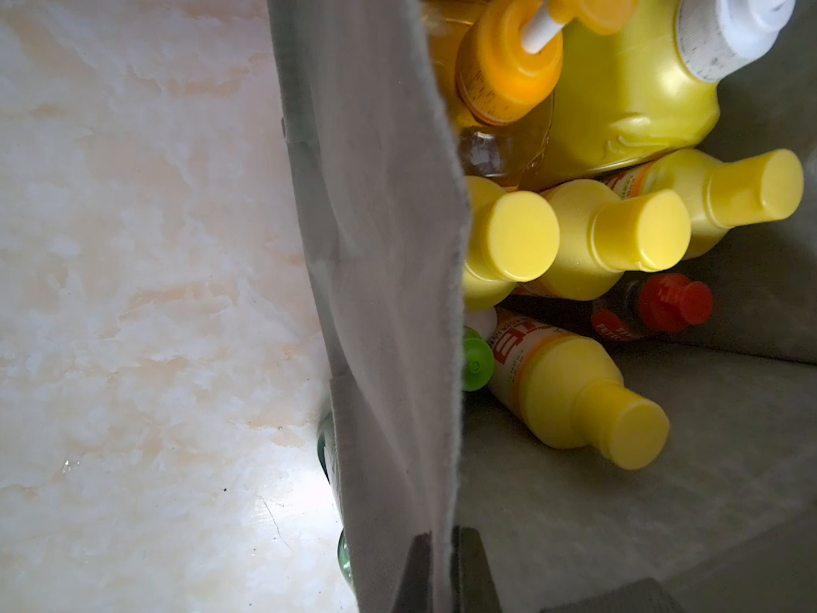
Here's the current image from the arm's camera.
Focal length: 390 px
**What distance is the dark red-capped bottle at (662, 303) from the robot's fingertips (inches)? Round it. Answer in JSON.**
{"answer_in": 7}

